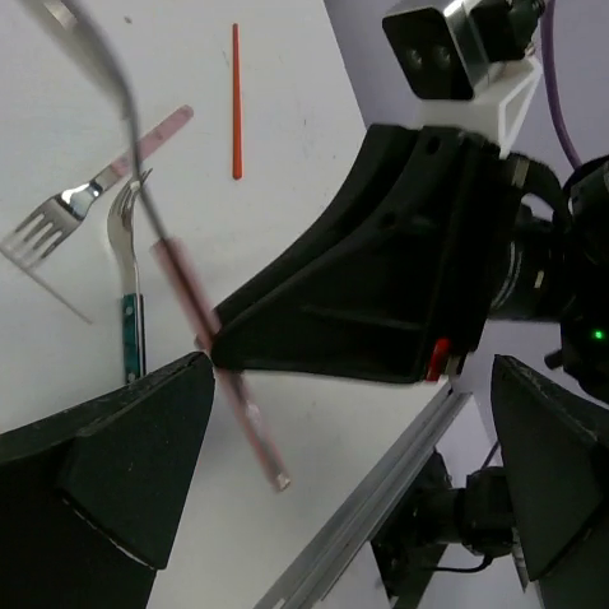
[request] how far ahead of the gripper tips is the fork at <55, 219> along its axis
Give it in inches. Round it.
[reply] Around 7 in forward.
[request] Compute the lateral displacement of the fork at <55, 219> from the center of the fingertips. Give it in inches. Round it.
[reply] Best guess: 8 in to the left.
